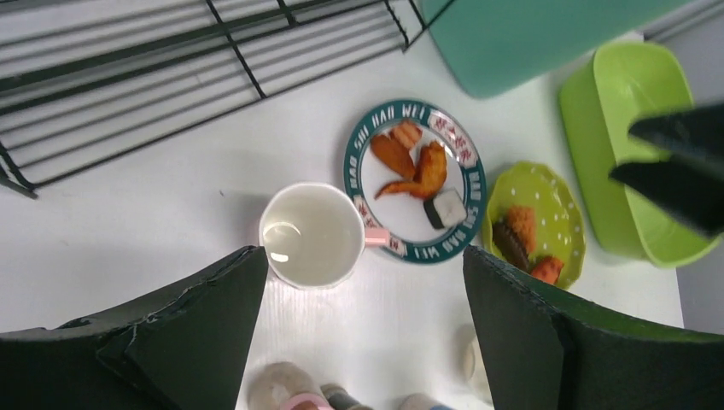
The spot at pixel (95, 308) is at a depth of 0.304 m.
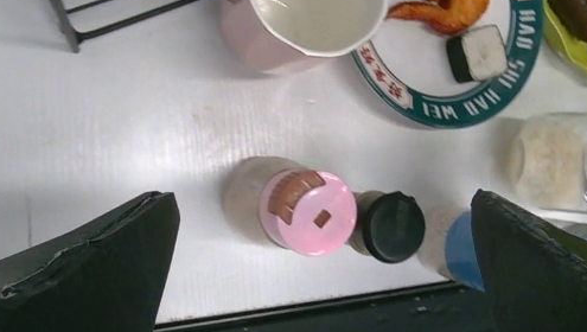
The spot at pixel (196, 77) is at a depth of 0.364 m.
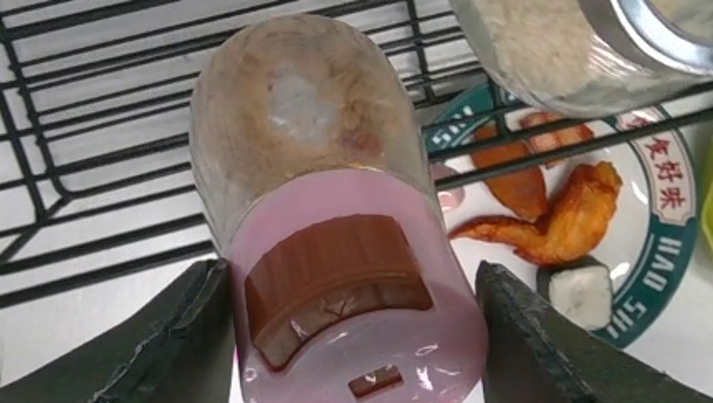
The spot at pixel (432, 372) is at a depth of 0.129 m.
